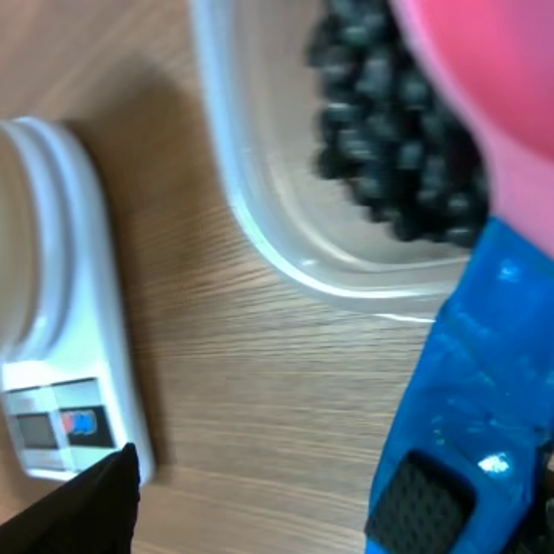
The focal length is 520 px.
<question>To reach the white scale at (68,400), which way would the blue handle need to slide across the image, right or left?</question>
<answer>left</answer>
<question>Does the white scale at (68,400) have to move farther from or closer to the camera to get to the blue handle?</question>
<answer>closer</answer>
